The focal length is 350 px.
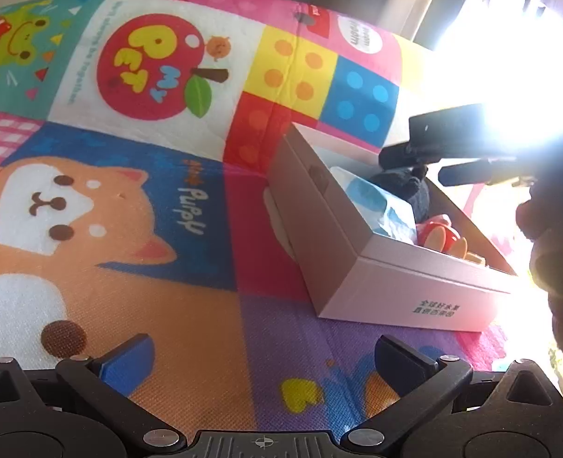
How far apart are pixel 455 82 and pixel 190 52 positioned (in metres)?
0.42

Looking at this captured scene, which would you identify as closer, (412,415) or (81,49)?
(412,415)

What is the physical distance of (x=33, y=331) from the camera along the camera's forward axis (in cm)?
12.7

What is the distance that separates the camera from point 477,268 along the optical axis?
231mm

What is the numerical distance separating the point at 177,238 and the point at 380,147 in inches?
12.61

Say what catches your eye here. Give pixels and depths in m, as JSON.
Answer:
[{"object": "colourful play mat", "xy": [76, 179], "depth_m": 0.236}, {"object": "box", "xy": [355, 244], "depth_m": 0.203}]

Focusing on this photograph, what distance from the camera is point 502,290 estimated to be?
0.26 meters

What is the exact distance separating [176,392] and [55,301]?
78mm

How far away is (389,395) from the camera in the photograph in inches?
7.39

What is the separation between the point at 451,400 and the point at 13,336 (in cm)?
17.4

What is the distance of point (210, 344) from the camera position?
0.17 metres

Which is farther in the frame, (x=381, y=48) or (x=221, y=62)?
(x=381, y=48)

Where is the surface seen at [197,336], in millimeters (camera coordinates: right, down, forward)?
(-44, 56, 171)

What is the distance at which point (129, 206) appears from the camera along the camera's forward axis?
0.24 meters

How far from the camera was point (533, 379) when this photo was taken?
0.07 m

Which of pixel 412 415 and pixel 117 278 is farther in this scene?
pixel 117 278

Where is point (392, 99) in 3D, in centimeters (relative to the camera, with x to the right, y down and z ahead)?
(15.3, -17.9, 43.8)

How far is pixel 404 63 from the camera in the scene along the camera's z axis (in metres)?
0.45
